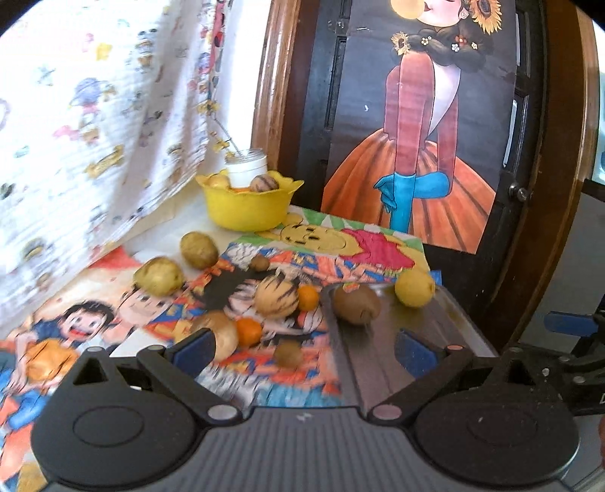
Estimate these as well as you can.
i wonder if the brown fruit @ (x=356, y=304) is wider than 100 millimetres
nope
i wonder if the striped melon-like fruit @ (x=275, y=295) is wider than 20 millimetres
yep
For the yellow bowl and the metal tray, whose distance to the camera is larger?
yellow bowl
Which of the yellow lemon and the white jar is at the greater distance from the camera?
white jar
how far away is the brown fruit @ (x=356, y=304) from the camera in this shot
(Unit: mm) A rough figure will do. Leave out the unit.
319
